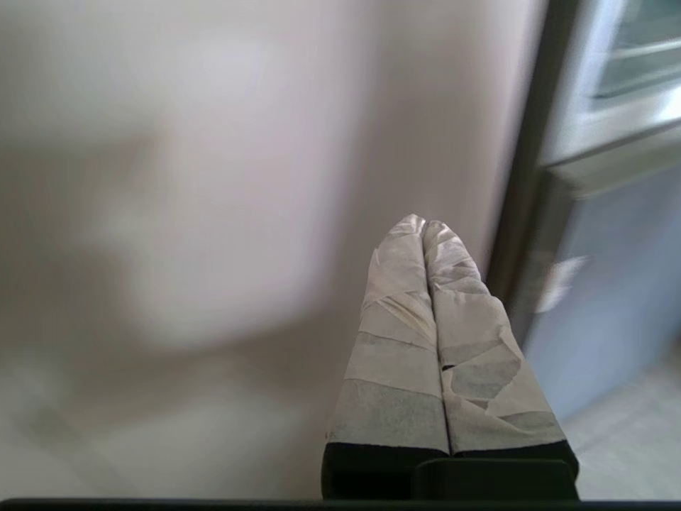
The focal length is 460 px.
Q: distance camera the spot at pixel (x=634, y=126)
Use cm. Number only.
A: 53.2
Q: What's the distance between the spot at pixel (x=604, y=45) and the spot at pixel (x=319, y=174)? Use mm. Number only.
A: 310
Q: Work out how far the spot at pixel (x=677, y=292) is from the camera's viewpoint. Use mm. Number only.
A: 813
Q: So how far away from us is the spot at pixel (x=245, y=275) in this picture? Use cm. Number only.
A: 44.3
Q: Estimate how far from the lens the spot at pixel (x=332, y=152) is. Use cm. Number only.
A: 39.4
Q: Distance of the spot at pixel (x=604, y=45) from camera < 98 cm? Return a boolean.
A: True
